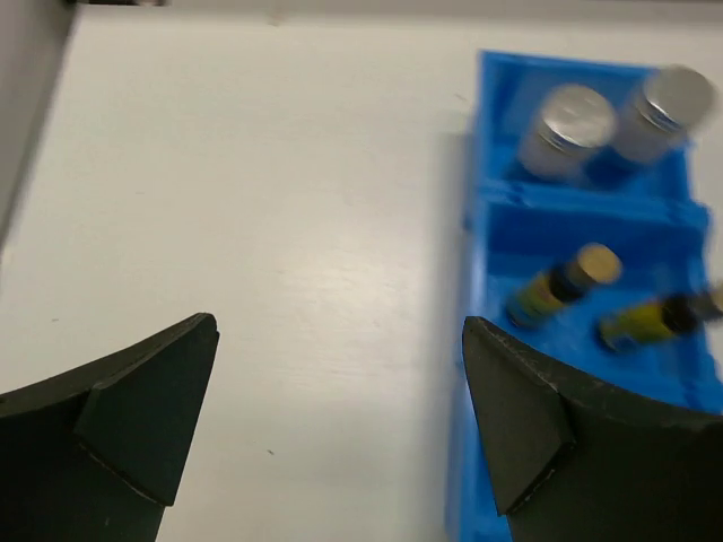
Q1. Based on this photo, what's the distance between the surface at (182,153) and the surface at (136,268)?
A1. About 148 millimeters, straight-line.

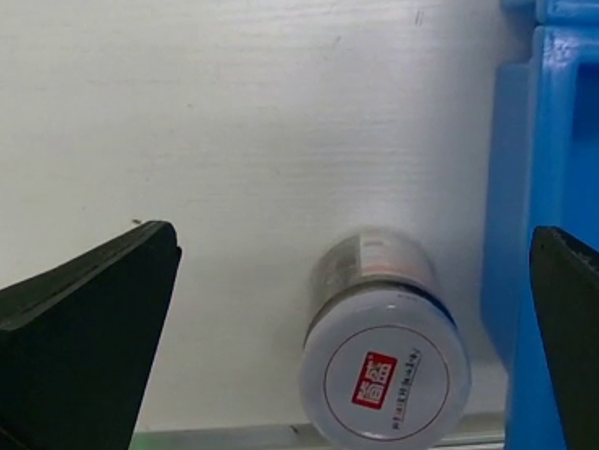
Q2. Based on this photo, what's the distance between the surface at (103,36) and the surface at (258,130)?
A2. About 83 millimeters, straight-line.

